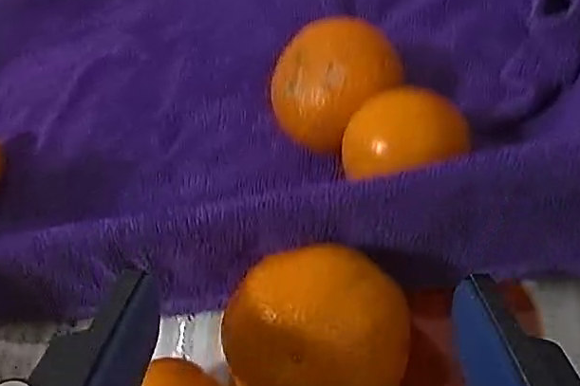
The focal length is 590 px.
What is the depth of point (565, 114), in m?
0.148
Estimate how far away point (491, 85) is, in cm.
18.1
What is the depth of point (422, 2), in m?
0.222
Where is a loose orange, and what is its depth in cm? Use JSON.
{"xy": [316, 332], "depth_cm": 11.4}
